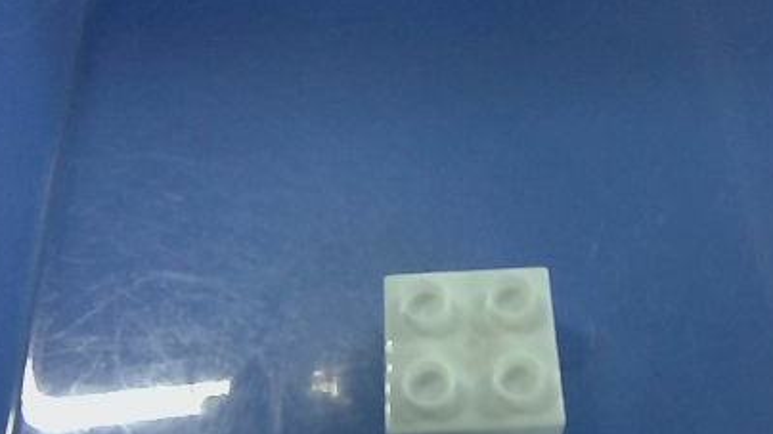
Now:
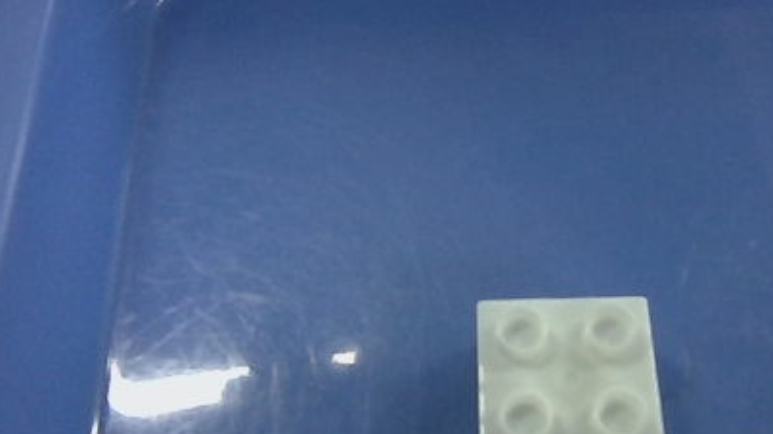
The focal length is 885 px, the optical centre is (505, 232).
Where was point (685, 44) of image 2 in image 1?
[603, 30]
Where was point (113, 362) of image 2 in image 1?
[33, 341]
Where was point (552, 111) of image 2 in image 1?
[471, 95]
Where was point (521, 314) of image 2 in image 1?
[426, 286]
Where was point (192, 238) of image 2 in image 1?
[115, 219]
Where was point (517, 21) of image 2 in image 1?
[440, 9]
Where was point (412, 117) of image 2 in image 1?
[335, 102]
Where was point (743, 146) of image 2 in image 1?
[655, 127]
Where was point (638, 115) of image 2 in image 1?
[554, 98]
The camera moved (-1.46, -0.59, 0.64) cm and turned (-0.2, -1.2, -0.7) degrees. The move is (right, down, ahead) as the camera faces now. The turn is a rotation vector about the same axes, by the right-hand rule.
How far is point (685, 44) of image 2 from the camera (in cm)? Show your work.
In image 1: (603, 30)
Lens distortion: small
Corrected for the turn = (603, 30) rotated by (0.2, 1.2, 0.7) degrees = (624, 28)
Shift in x = 624 − 685 = -61 px
Pixels from centre = 624 − 505 = 119 px
Depth = (focal length × move right − pixels from centre × move ahead) ÷ shift = (885 × (-1.46) − 119 × 0.64) ÷ (-61) = (-1292.1 − 76.16) ÷ (-61) = -1368.26 ÷ (-61) = 22.4 cm
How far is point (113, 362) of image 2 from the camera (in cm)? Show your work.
In image 1: (33, 341)
Lens distortion: small
Corrected for the turn = (33, 341) rotated by (0.2, 1.2, 0.7) degrees = (55, 331)
Shift in x = 55 − 113 = -58 px
Pixels from centre = 55 − 505 = -450 px
Depth = (focal length × move right − pixels from centre × move ahead) ÷ shift = (885 × (-1.46) − (-450) × 0.64) ÷ (-58) = (-1292.1 − (-288)) ÷ (-58) = -1004.1 ÷ (-58) = 17.3 cm
